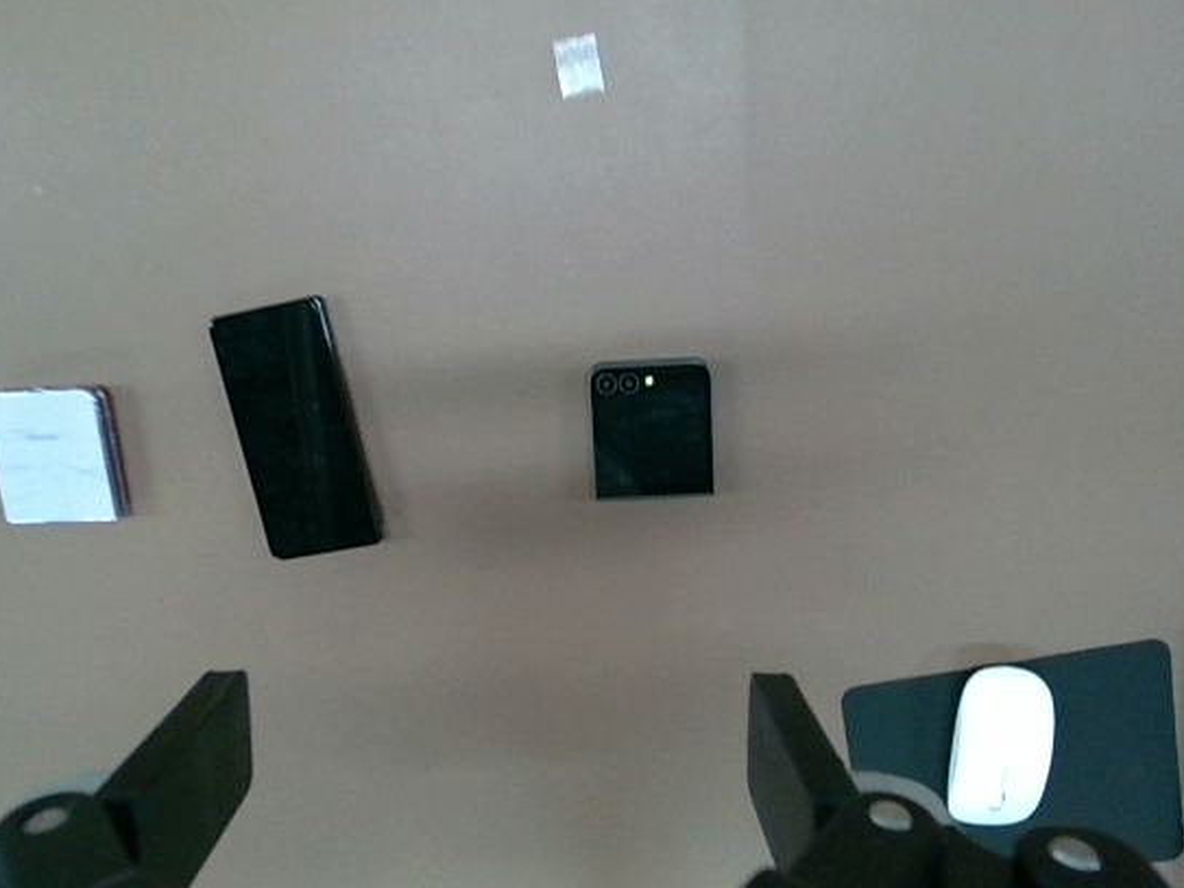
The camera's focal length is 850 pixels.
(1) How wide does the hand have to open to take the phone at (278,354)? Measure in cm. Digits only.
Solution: 7.5
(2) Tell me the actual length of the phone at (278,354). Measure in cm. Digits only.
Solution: 15.7
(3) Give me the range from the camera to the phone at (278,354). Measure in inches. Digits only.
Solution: 20.0
